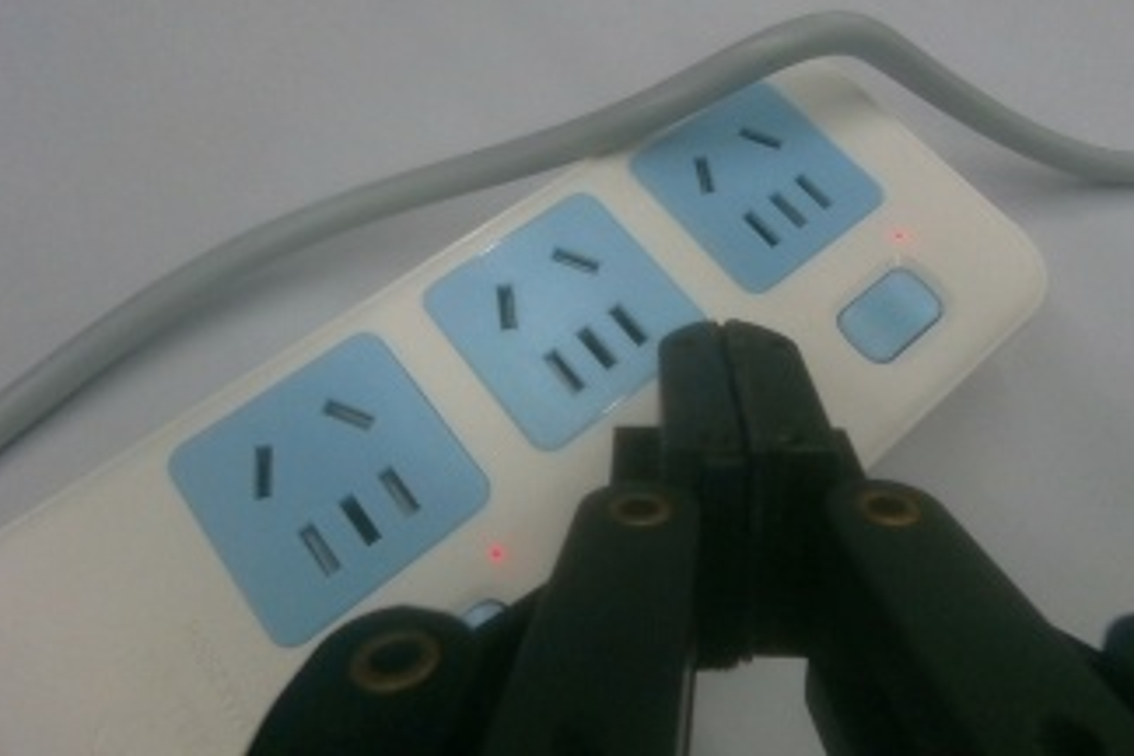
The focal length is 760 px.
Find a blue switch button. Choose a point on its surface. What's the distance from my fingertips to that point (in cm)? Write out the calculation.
Where the fingertips would meet: pixel (713, 380), depth: about 11.2 cm
Blue switch button: pixel (894, 309), depth: about 12.6 cm
Forward = object depth - fingertip depth = 12.6 - 11.2 = 1.4 cm
Right of the fingertips: about 3.1 cm
Down from the fingertips: about -1.1 cm
Distance = sqrt(forward^2 + right^2 + down^2) = sqrt(1.4^2 + 3.1^2 + (-1.1)^2) = 3.6 cm
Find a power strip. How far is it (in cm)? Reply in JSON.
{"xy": [369, 484], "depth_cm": 10.8}
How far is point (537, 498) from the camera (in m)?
0.11
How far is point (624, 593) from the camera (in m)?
0.06
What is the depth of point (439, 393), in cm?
11.4
